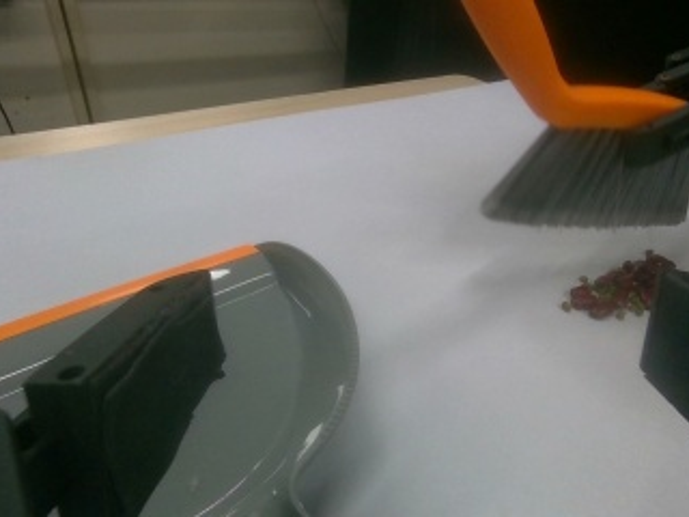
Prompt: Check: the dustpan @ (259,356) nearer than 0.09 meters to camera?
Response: no

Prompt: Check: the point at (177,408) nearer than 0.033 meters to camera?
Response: no

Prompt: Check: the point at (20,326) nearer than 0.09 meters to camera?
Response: no

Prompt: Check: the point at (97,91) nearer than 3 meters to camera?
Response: yes

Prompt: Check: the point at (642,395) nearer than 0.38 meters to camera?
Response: yes

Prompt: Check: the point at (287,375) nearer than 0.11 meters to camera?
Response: no

